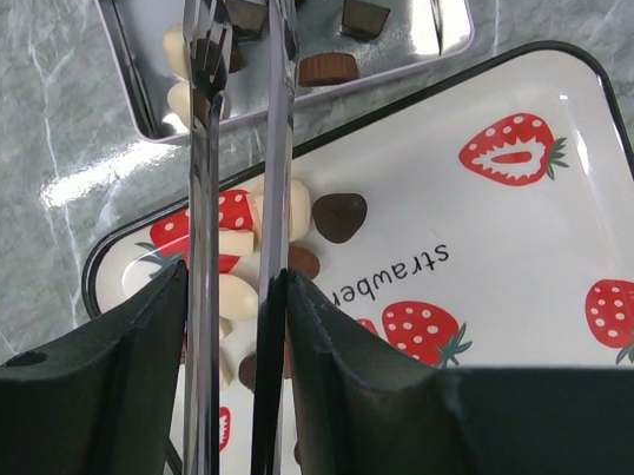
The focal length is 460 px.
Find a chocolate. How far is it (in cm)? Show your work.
Location: (339, 213)
Opposite edges: (314, 218), (364, 218)
Apparent size = 364 − 314 = 50 px
Physical size ≈ 3.1 cm
Depth = focal length × physical size ÷ apparent size = 460 × 3.1 ÷ 50 = 28.5 cm
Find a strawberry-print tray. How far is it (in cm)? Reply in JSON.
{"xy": [488, 255], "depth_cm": 30.6}
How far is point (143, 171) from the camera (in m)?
0.304
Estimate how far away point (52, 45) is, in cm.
29.3
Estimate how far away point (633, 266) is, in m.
0.302
